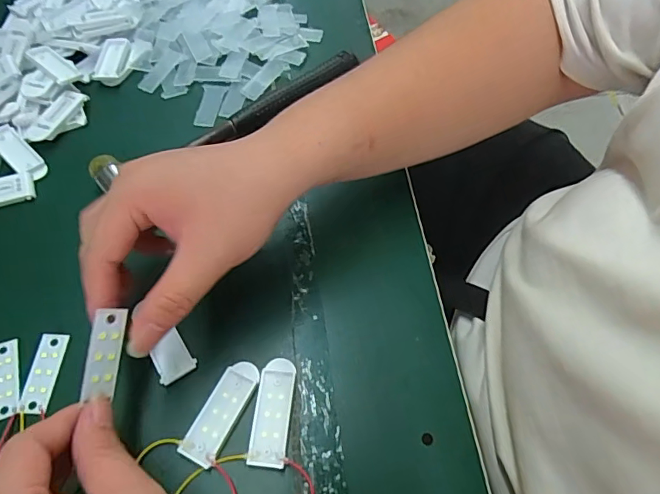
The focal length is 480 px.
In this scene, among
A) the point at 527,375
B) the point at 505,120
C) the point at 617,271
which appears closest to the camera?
the point at 617,271

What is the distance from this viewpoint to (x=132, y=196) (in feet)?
0.738

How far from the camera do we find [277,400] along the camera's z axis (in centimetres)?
27.6

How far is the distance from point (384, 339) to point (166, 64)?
0.306m

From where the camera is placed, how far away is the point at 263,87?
0.410 m

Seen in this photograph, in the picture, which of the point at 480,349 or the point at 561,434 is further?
the point at 480,349

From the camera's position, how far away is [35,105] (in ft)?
1.223

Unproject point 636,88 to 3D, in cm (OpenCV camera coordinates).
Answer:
(19.3, -10.0, 30.4)

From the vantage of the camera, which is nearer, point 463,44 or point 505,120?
point 463,44

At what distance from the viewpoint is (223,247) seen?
0.781ft

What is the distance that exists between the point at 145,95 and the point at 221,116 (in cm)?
7.3

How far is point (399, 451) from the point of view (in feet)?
0.883

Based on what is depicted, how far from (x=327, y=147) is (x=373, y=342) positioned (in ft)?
0.404

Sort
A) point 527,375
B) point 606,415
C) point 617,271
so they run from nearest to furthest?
point 606,415
point 617,271
point 527,375

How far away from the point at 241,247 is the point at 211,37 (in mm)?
272

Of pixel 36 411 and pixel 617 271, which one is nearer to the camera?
pixel 617 271

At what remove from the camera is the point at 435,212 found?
0.511 m

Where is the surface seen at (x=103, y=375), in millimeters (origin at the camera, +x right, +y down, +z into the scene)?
(-110, 62, 233)

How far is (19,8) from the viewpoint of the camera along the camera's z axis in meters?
0.440

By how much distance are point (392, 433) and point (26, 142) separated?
339mm

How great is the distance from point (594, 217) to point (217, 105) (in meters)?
0.292

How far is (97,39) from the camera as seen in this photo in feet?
1.388

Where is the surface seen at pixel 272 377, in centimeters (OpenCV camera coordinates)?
(-3.4, 7.5, 28.3)
